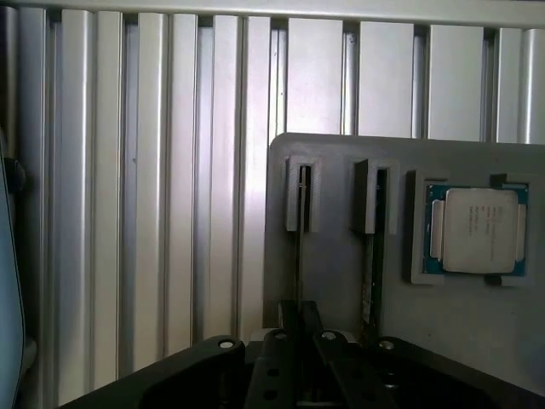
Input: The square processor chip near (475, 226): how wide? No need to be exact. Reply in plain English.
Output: Edge to edge, the square processor chip near (475, 226) spans 2 inches.
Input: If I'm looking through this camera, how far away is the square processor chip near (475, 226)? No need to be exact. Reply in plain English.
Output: Looking through the camera, the square processor chip near (475, 226) is about 6 inches away.
